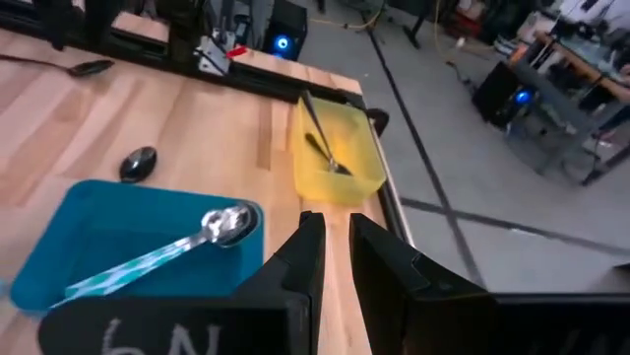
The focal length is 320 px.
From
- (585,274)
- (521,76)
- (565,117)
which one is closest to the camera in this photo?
(585,274)

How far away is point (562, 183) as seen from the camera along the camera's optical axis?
2.829 metres

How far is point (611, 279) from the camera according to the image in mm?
2079

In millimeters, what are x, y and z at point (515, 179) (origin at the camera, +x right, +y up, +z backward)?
(1650, -30, -2594)

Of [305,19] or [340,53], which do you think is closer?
[305,19]

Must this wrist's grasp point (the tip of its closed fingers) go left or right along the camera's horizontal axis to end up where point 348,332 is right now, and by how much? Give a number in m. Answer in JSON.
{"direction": "right", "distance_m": 0.030}

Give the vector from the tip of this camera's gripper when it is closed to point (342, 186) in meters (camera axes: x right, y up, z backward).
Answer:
(0.031, 0.003, -0.354)

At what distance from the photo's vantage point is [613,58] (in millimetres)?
2856

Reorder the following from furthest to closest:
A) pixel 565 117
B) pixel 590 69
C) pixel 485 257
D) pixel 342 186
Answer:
pixel 565 117 → pixel 590 69 → pixel 485 257 → pixel 342 186

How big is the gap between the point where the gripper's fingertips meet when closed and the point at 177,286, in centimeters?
28.4

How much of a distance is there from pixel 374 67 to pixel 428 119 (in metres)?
0.883

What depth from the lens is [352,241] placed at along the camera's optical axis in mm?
100

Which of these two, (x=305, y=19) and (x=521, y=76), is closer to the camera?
(x=305, y=19)

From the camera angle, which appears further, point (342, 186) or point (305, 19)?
point (305, 19)

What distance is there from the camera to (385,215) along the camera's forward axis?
51.0cm

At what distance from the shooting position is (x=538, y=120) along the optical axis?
3.235 m

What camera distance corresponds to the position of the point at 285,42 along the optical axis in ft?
6.527

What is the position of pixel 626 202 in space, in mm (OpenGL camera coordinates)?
(2919, -246, -2956)

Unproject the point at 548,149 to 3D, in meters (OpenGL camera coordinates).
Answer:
(2.335, 0.266, -3.142)

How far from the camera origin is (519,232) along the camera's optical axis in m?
2.107

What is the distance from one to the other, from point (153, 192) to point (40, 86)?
0.301 meters

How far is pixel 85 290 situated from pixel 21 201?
5.55 inches

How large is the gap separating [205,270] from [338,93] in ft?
1.595

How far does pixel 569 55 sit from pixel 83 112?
360.5cm

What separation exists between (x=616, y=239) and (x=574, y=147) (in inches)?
30.55

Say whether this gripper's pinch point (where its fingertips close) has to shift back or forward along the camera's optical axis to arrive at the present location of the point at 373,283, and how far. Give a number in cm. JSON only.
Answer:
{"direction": "back", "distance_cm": 2.9}

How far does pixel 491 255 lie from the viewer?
1842 millimetres
